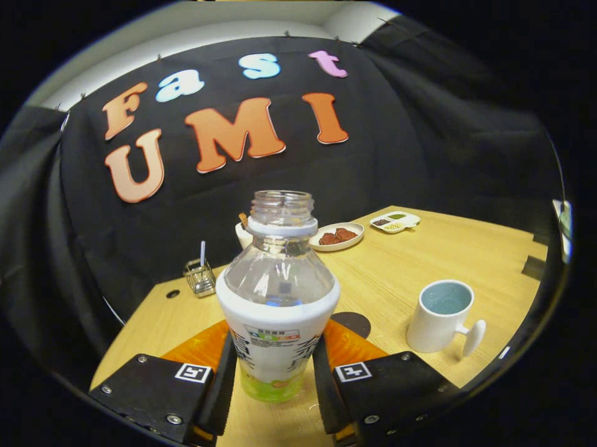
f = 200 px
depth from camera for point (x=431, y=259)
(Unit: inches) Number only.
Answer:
16.5
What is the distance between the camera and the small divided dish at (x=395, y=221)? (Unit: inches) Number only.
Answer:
27.6
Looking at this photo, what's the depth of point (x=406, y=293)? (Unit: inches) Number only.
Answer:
13.5
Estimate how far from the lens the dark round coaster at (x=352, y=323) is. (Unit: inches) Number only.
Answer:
11.8
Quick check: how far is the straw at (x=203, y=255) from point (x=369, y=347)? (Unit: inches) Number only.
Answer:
22.3
